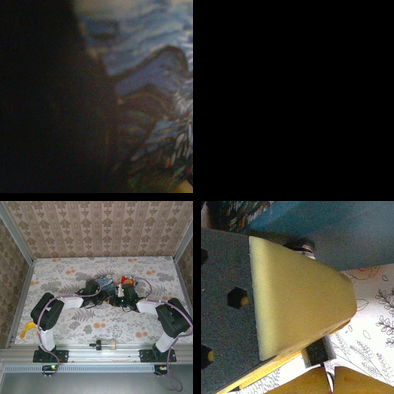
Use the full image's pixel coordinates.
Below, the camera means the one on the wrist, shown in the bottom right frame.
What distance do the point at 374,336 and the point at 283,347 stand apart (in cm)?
9.2

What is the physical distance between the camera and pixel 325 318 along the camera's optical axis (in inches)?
2.82

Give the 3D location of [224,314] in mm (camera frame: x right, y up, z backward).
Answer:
(-19, -4, -63)

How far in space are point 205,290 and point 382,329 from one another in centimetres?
10.4

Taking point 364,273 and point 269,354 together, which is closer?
point 269,354

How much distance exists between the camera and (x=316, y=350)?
0.09 metres

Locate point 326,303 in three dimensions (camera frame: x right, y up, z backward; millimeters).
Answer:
(9, -2, -73)

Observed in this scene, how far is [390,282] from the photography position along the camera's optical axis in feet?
0.43

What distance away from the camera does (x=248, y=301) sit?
0.208ft

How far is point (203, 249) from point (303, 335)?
0.119 ft

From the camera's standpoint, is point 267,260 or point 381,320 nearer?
point 267,260

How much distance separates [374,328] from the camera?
138 mm

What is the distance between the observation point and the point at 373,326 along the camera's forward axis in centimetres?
13.8

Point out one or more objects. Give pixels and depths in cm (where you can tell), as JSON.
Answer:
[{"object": "tiny black padlock", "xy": [317, 353], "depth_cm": 9.3}, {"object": "thin key", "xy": [326, 368]}]

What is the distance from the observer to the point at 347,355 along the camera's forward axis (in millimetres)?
152

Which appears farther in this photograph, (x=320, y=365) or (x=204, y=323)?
(x=320, y=365)

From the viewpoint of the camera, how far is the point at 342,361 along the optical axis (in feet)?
0.51

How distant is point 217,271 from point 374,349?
10.6cm
